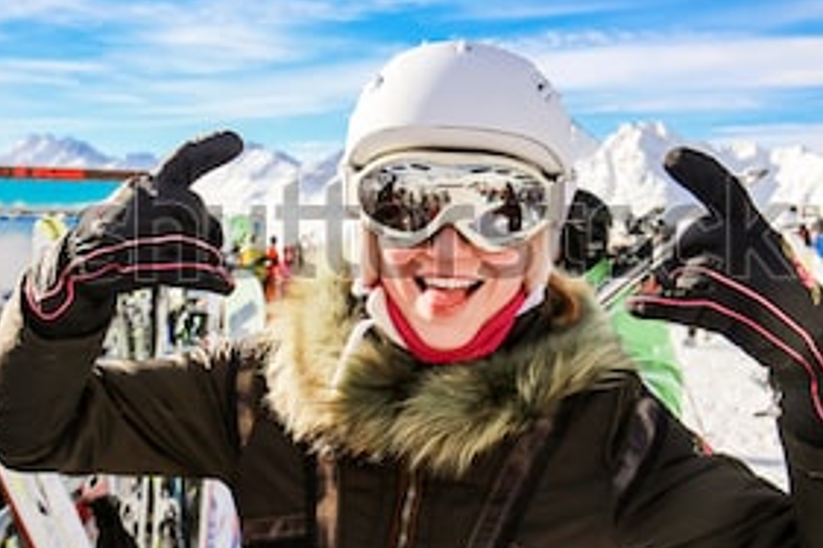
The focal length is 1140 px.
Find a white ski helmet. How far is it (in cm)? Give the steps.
Position in the image: (461, 109)
Edge pixels: (355, 104), (569, 118)
Span in pixels = √((569 - 355)² + (118 - 104)²) = 214 px
Physical span ≈ 19.8 cm
Depth = focal length × physical span / span in pixels = 1140 × 19.8 / 214 = 105.5 cm
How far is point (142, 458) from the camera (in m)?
1.080
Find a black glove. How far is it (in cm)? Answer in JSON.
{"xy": [762, 309], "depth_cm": 90.5}
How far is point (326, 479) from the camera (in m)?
1.015
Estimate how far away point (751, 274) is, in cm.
92.1
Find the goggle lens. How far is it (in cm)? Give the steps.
Position in the image: (455, 200)
Edge pixels: (358, 197), (549, 203)
Span in pixels = √((549 - 358)² + (203 - 197)²) = 191 px
Physical span ≈ 17.5 cm
Depth = focal length × physical span / span in pixels = 1140 × 17.5 / 191 = 104.5 cm
